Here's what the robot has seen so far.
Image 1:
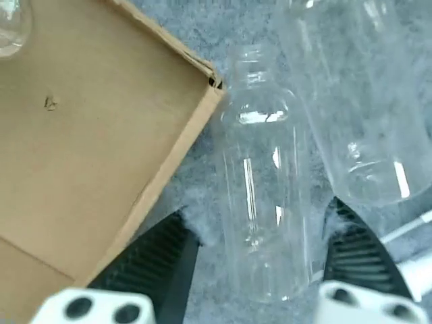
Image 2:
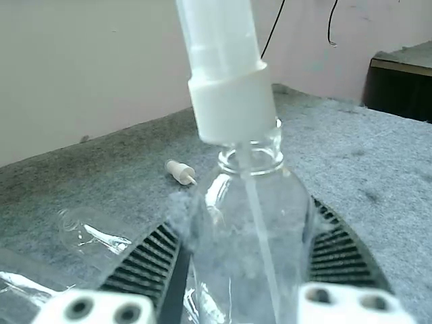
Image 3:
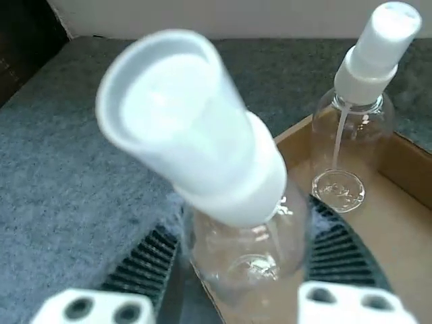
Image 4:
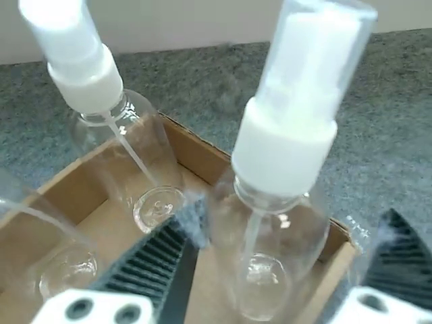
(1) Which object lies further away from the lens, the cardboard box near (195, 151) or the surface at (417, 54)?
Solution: Farther: the surface at (417, 54)
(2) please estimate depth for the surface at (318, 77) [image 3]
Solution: The depth is 31.3 centimeters.
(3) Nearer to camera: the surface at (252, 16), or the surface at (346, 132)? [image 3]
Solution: The surface at (346, 132), by the look of it.
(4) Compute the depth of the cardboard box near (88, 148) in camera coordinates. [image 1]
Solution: About 16.5 centimeters from the camera.
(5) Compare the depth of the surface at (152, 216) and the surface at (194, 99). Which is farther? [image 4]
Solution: The farther one is the surface at (194, 99).
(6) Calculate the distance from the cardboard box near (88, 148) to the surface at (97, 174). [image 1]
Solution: Somewhere around 1.5 centimeters.
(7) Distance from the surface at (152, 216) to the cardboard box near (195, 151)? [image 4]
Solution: Just about 5.1 centimeters.
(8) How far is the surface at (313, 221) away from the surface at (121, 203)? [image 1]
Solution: 11.0 centimeters or so.
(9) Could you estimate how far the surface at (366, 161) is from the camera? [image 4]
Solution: 20.9 centimeters from the camera.
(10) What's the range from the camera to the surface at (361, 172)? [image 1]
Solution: Looks like 16.8 centimeters.
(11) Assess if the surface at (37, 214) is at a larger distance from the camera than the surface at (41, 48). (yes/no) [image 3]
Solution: No
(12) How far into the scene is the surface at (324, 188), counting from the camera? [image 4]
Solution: It's about 20.0 centimeters away.
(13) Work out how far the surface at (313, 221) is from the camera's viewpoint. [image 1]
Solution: Estimated at 17.5 centimeters.
